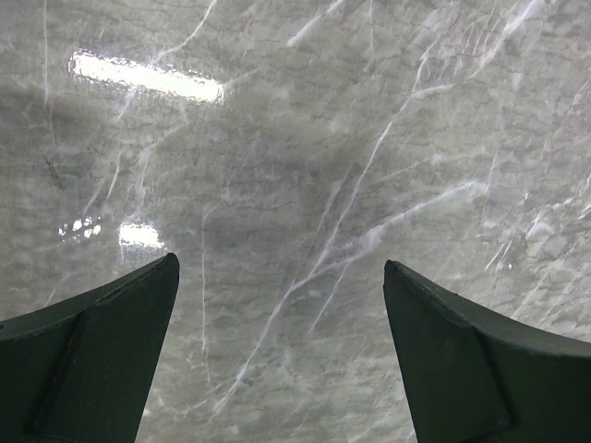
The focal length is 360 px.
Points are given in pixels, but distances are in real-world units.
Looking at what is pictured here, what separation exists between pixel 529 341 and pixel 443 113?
197 mm

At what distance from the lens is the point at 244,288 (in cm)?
23.5

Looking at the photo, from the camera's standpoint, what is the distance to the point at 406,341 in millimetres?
119

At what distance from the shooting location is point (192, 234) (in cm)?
21.9

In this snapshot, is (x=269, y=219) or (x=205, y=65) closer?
(x=205, y=65)

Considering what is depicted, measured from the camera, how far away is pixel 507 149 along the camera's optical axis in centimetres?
25.2

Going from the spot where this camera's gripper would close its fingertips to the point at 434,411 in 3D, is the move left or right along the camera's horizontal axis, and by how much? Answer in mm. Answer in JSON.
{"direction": "right", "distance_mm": 43}

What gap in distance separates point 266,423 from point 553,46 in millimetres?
331

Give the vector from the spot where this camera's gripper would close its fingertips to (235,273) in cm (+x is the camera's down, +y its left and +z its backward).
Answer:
(1.4, 3.2, -8.1)

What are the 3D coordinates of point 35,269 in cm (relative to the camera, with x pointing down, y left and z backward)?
(2.6, 14.8, -20.4)

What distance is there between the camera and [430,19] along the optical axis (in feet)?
0.712

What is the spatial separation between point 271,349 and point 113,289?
6.50 inches

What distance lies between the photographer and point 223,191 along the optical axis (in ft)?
0.709

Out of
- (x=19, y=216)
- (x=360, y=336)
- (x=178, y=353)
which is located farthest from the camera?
(x=360, y=336)

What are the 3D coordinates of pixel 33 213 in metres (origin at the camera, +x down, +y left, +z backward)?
(-0.006, 0.143, -0.197)

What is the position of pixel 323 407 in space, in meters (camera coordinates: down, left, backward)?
(0.140, -0.022, -0.274)

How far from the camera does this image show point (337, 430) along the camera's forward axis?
0.283 metres

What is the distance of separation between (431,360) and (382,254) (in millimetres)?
156

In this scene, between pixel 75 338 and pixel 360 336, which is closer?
pixel 75 338

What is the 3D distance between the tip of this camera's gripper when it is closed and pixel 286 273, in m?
0.091

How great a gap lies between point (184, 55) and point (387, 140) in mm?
130

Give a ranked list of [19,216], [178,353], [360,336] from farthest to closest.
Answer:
1. [360,336]
2. [178,353]
3. [19,216]

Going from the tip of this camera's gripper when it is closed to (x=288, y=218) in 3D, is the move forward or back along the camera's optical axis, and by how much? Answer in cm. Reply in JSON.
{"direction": "forward", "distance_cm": 8.0}

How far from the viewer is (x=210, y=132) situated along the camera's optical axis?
0.676 ft

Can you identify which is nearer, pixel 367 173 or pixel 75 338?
pixel 75 338

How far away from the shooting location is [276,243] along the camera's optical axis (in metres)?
0.232

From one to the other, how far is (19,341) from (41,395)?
13 millimetres
